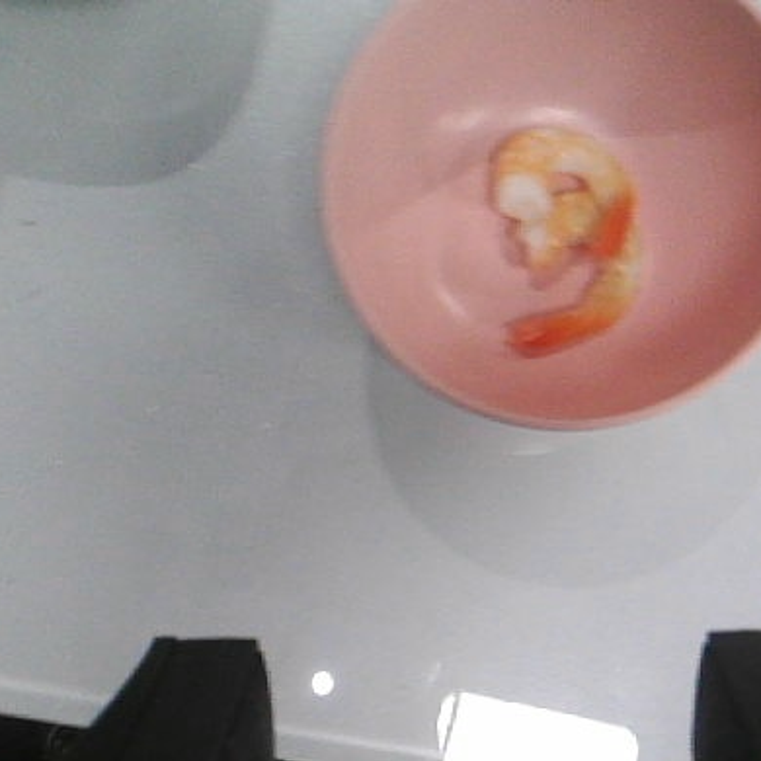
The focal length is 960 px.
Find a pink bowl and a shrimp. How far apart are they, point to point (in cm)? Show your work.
Pink bowl: pixel (687, 86), depth ≈ 28.8 cm
Shrimp: pixel (566, 196), depth ≈ 30.0 cm
Offset in the image plane ≈ 4.5 cm
Depth offset = 30.0 − 28.8 = 1.2 cm
Straight-line distance = √(offset in the image plane² + depth offset²) = √(4.5² + 1.2²) = 4.7 cm
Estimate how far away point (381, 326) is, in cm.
25.4
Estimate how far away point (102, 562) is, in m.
0.299
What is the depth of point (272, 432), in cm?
30.7
